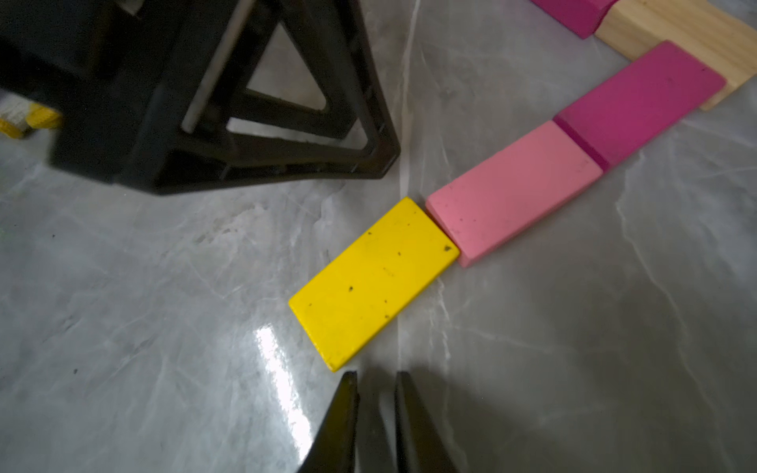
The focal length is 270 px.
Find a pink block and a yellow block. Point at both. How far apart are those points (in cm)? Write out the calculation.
Pink block: at (487, 205), depth: about 10.1 cm
Yellow block: at (392, 261), depth: about 9.9 cm
Difference in the image plane: about 4.1 cm
Depth difference = 10.1 - 9.9 = 0.2 cm
Distance = sqrt(difference in the image plane^2 + depth difference^2) = sqrt(4.1^2 + 0.2^2) = 4.1 cm
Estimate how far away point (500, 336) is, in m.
0.100
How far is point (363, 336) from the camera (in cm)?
9.2
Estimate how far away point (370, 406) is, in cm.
7.6
